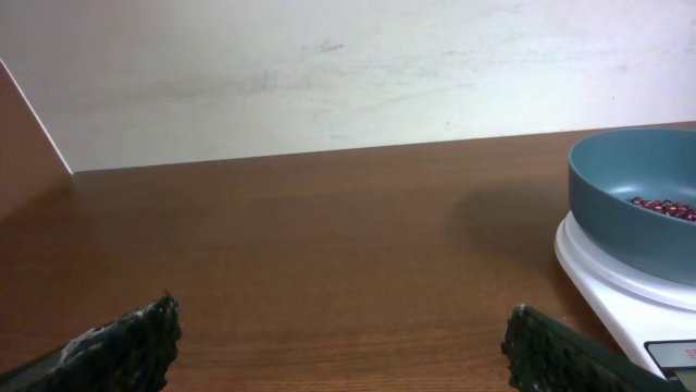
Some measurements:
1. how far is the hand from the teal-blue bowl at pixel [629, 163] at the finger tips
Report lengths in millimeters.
~371 mm.
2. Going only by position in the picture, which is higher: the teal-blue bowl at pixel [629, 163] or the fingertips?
The teal-blue bowl at pixel [629, 163].
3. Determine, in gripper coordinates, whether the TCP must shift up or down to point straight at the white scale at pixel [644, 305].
Down.
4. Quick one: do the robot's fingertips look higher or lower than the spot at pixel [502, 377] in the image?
Higher.
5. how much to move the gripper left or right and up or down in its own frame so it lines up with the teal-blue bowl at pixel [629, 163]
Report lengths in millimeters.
271 mm to the right and 48 mm down.
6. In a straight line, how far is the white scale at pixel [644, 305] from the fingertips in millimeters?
~277 mm.
